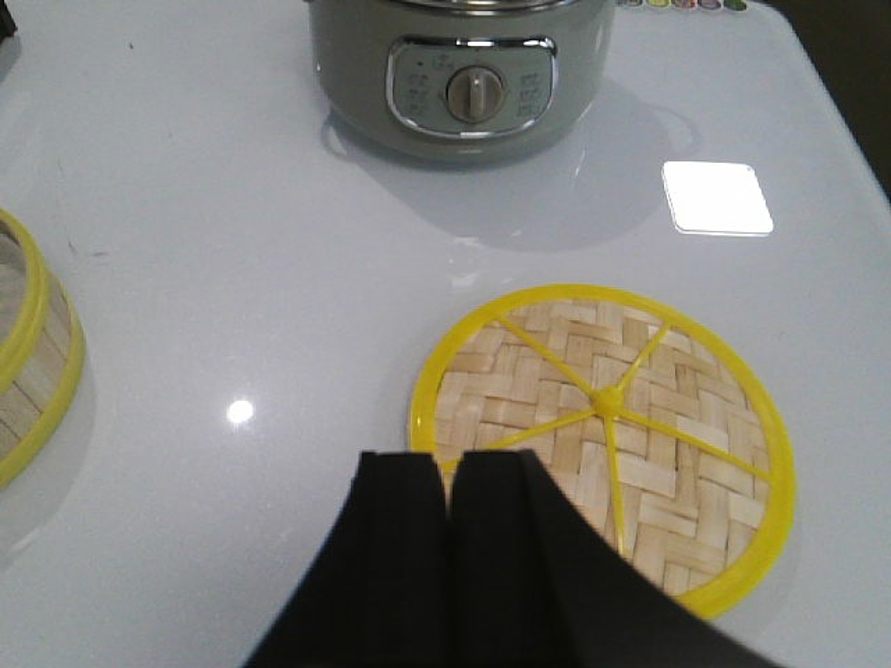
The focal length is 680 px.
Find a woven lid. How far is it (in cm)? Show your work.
Pixel: (648, 420)
Edge pixels: (445, 339), (791, 515)
Span in pixels = √((791 - 445)² + (515 - 339)²) = 388 px
Actual span ≈ 21.7 cm
Depth = focal length · actual span / span in pixels = 680 · 21.7 / 388 = 38.0 cm
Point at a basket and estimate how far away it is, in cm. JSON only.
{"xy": [42, 337], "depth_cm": 38.6}
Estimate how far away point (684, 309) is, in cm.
48.4
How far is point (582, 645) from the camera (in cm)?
7.0
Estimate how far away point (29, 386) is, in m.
0.379
